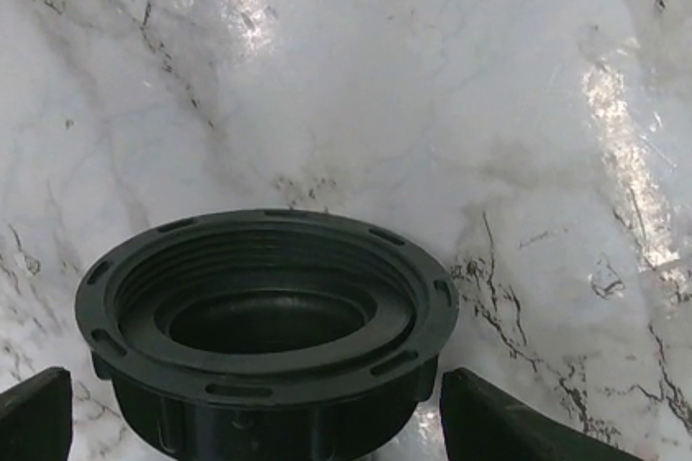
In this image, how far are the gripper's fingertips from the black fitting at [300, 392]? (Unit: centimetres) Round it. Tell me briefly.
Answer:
Right now, the black fitting at [300, 392] is 5 cm from the gripper tips.
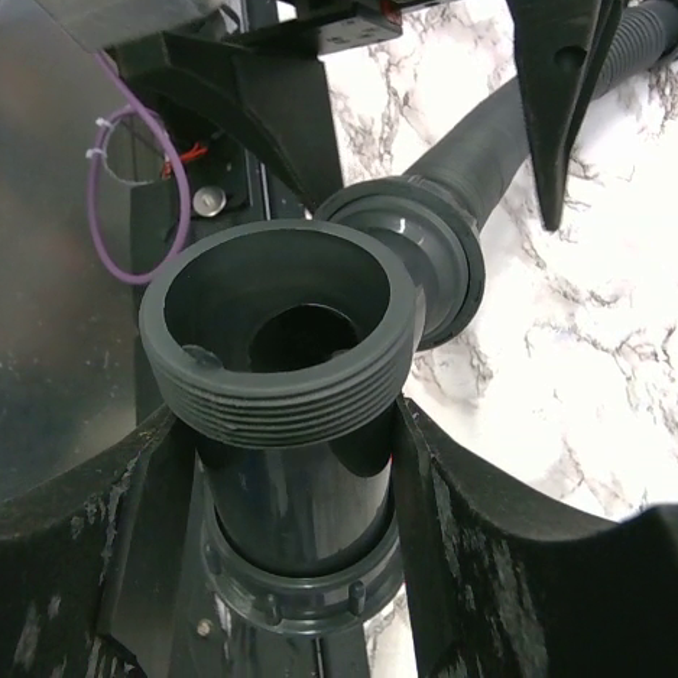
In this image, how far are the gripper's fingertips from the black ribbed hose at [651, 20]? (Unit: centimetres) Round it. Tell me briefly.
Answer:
Right now, the black ribbed hose at [651, 20] is 44 cm from the gripper tips.
